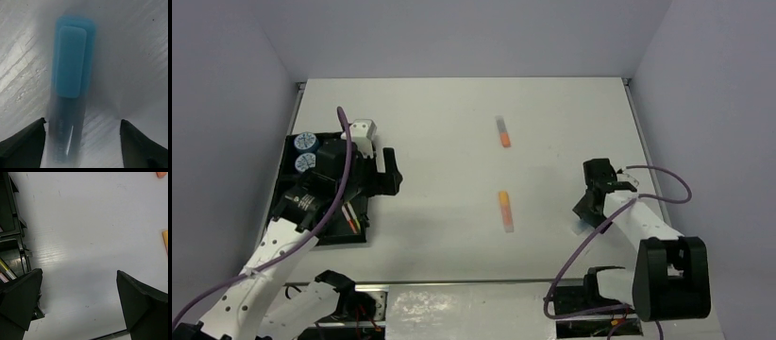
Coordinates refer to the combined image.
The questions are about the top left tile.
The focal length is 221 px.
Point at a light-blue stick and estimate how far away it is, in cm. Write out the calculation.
Position in the image: (69, 105)
Opposite edges: (50, 97), (85, 101)
Span in the image = √((85 - 50)² + (101 - 97)²) = 35 px
Real span ≈ 2.2 cm
Distance from the camera = focal length · real span / span in the image = 221 · 2.2 / 35 = 13.9 cm
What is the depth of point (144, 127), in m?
0.16
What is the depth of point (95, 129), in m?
0.16
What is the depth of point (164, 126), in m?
0.16
